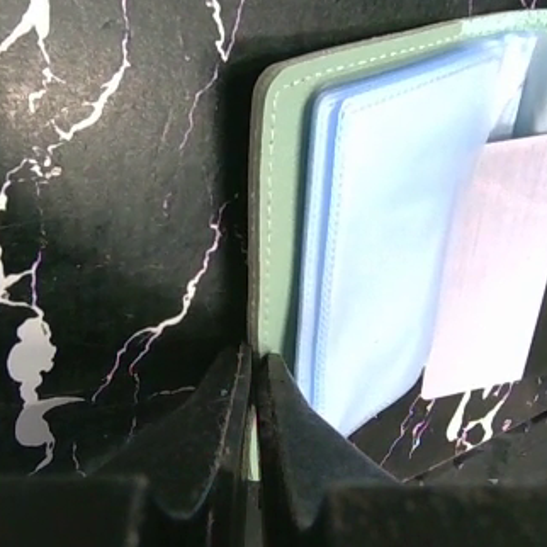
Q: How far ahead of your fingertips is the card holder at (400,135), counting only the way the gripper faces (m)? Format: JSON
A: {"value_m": 0.025}
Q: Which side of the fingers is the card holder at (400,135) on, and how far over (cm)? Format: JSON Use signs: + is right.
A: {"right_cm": 2.9}
